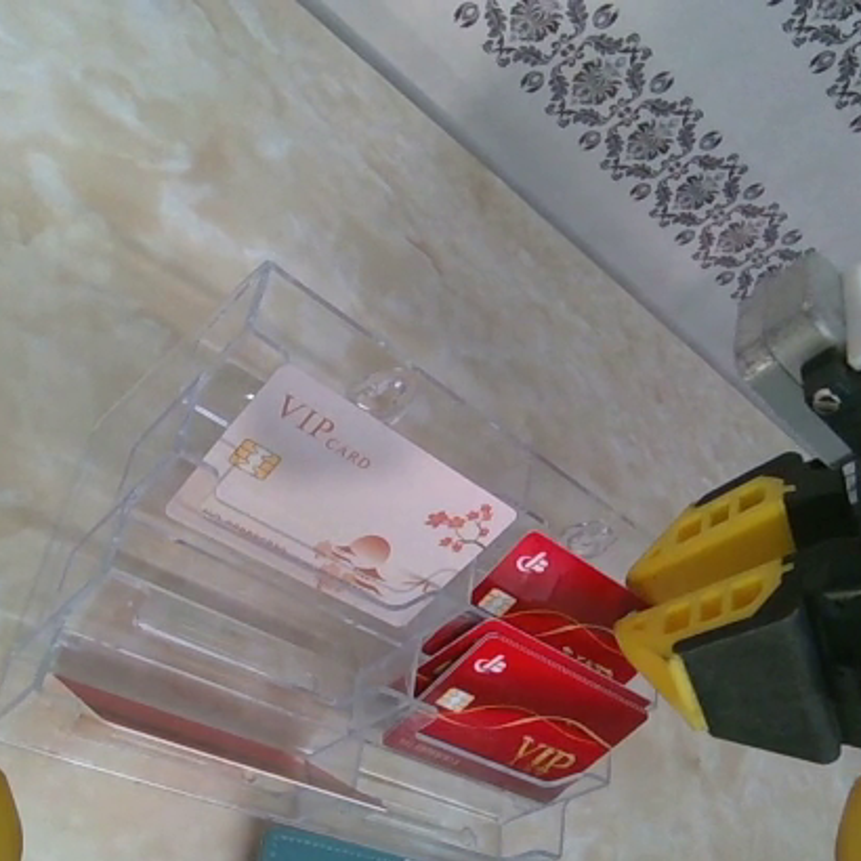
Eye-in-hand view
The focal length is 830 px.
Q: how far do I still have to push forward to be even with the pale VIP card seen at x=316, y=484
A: 5.2 in
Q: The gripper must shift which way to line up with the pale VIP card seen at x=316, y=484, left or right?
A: left
